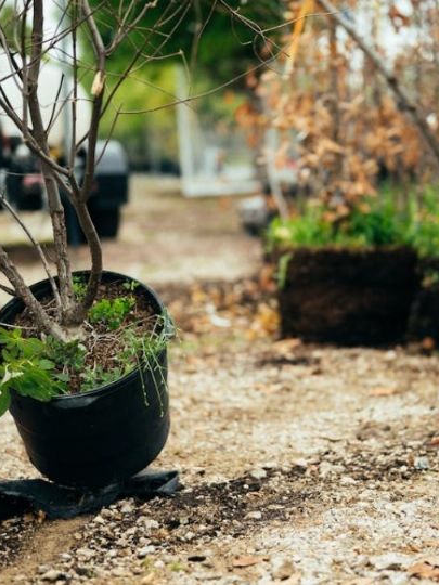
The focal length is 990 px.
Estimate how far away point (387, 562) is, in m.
2.311
